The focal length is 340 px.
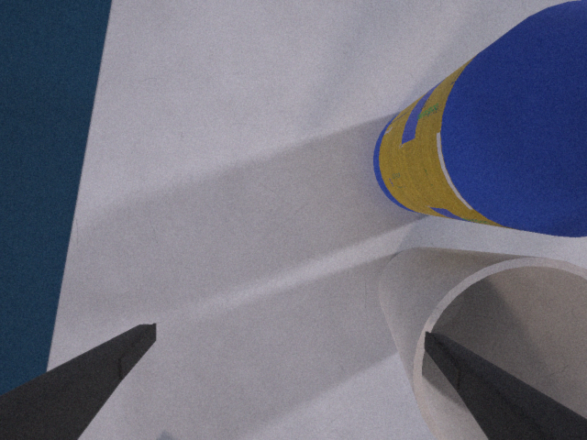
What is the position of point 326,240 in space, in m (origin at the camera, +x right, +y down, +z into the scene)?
(0.021, 0.013, 0.217)

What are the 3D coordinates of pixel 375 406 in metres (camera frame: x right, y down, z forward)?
(0.054, 0.122, 0.226)

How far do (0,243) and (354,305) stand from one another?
109.7 cm

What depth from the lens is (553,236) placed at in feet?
0.711

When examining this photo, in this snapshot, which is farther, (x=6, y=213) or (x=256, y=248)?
(x=6, y=213)

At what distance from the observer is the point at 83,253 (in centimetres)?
21.9

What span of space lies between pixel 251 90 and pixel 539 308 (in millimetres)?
190

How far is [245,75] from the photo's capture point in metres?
0.209

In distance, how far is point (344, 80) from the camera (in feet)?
0.687

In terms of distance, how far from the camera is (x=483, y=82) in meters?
0.095

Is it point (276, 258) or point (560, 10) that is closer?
point (560, 10)

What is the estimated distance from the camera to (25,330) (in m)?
0.954

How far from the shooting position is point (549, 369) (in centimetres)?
15.0

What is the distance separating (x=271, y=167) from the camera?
0.214 metres

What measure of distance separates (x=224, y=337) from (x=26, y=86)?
1.034m

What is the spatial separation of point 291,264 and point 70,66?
989mm

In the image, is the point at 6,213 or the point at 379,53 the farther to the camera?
the point at 6,213
